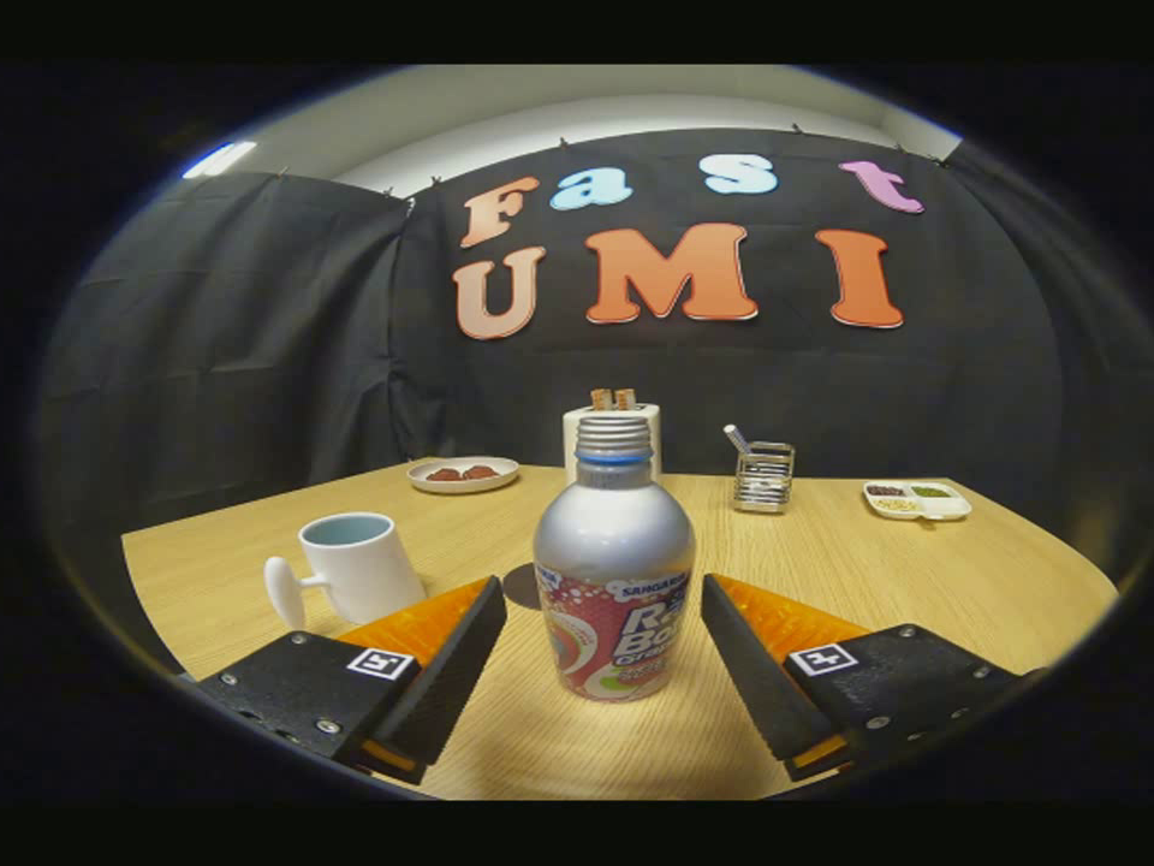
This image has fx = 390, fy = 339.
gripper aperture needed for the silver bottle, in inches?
2.5
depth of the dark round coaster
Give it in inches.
12.9
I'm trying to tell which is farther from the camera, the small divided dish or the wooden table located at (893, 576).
small divided dish
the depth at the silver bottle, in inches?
5.5
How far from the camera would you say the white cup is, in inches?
8.5
